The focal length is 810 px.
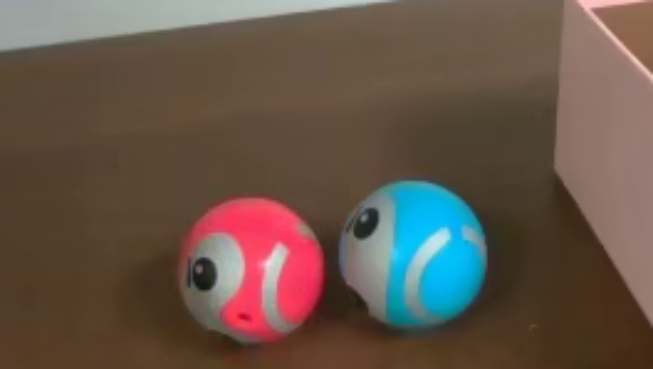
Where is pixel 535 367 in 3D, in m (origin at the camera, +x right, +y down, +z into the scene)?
(0.082, 0.071, 0.315)

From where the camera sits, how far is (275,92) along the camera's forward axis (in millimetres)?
519

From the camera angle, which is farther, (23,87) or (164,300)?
(23,87)

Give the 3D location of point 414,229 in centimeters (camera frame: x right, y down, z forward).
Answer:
(3.3, 1.6, 30.4)

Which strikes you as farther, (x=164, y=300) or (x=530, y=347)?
(x=164, y=300)

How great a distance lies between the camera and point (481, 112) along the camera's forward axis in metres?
0.475

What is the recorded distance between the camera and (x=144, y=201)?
0.435 meters

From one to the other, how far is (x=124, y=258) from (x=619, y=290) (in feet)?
0.758

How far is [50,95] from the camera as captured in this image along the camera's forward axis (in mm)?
551

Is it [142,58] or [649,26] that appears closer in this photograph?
[649,26]

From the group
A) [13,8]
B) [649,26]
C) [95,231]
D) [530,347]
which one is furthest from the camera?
[13,8]

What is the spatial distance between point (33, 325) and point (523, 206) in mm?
235

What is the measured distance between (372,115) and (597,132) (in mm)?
165

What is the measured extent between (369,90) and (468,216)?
0.687 ft

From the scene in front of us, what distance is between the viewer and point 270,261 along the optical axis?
0.308m

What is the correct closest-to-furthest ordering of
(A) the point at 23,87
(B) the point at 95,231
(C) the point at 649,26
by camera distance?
(C) the point at 649,26
(B) the point at 95,231
(A) the point at 23,87

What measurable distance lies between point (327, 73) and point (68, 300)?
234 mm

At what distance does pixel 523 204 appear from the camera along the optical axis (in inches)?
15.70

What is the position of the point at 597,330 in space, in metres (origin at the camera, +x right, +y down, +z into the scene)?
(0.111, 0.059, 0.326)

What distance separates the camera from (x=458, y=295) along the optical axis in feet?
1.016

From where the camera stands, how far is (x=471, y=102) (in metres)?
0.484

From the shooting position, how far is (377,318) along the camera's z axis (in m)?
0.320

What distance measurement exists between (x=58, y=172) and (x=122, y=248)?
3.65 inches
